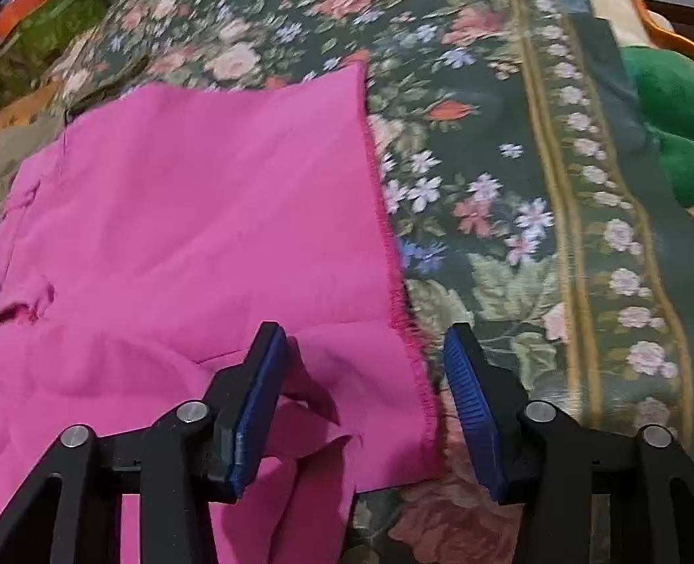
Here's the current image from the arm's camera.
Please report the distance between the lens and the spot at pixel column 580, row 300. I need it in centimetres. Leave out the unit. -> 11.8
Of the spot at pixel column 396, row 422 and the spot at pixel column 144, row 319, which one is farther from the camera? -> spot at pixel column 144, row 319
Compute the norm of the vector from the spot at pixel column 74, row 241 to the spot at pixel column 312, row 219. I need it in centimetres. Leave out the unit. -> 14.8
How far away does the spot at pixel column 74, row 241 sit from the point where this was shot? I need it in centimetres. Leave out the unit. -> 19.7
Depth estimate for the spot at pixel column 312, row 219, please. I need it in centimetres. Leave out the unit. -> 16.5
Kindly provide the distance between the spot at pixel column 580, row 300 and the spot at pixel column 396, row 422. I need it in centimetres. Leave out the unit. -> 7.0
Tell me the distance from the camera to the spot at pixel column 80, row 409. I need it in centimetres. Leave out the unit. -> 13.6
